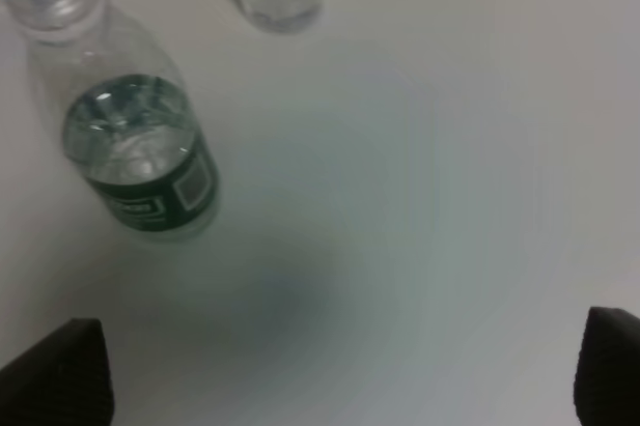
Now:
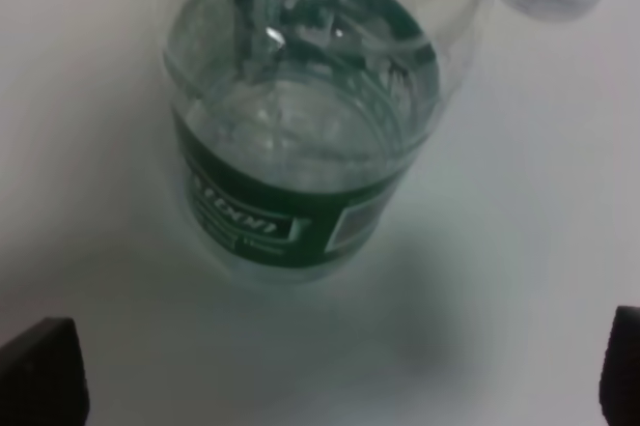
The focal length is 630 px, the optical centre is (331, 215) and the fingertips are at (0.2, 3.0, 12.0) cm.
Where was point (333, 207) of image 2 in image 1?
[168, 184]
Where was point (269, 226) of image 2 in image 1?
[146, 207]
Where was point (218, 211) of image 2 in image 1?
[122, 210]
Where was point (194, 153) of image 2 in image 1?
[102, 189]
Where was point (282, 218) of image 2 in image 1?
[148, 200]
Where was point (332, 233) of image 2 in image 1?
[180, 198]
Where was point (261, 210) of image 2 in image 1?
[136, 200]
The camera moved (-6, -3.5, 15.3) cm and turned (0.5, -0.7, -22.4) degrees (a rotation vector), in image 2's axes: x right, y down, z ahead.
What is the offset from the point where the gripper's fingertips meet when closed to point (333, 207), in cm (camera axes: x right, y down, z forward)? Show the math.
In image 1: (168, 184)
Lens distortion: small
With the camera's turn undone = (168, 184) rotated by (-0.5, 0.7, 22.4) degrees = (199, 131)
Shift in x = 199 − 333 = -134 px
Pixels from centre = 199 − 331 = -132 px
Depth = (focal length × move right − pixels from centre × move ahead) / shift = (630 × (-6) − (-132) × 15.3) / (-134) = (-3780 − (-2019.6)) / (-134) = -1760.4 / (-134) = 13.1 cm
Right of the camera = (x − centre x) × depth / focal length = (333 − 331) × 13.1 / 630 = 0.0 cm
Down from the camera = (y − centre y) × depth / focal length = (207 − 215) × 13.1 / 630 = -0.2 cm
Offset = (right, down, depth) − fingertips = (0.0, -0.2, 13.1) − (0.2, 3.0, 12.0) = (-0.2, -3.2, 1.1) cm
Between the fingers? no
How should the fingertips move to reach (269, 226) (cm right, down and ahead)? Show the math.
In image 1: (146, 207)
Lens distortion: small
With the camera's turn undone = (146, 207) rotated by (-0.5, 0.7, 22.4) degrees = (170, 144)
Shift in x = 170 − 269 = -99 px
Pixels from centre = 170 − 331 = -161 px
Depth = (focal length × move right − pixels from centre × move ahead) / shift = (630 × (-6) − (-161) × 15.3) / (-99) = (-3780 − (-2463.3)) / (-99) = -1316.7 / (-99) = 13.3 cm
Right of the camera = (x − centre x) × depth / focal length = (269 − 331) × 13.3 / 630 = -1.3 cm
Down from the camera = (y − centre y) × depth / focal length = (226 − 215) × 13.3 / 630 = 0.2 cm
Offset = (right, down, depth) − fingertips = (-1.3, 0.2, 13.3) − (0.2, 3.0, 12.0) = (-1.5, -2.8, 1.3) cm
Between the fingers? no
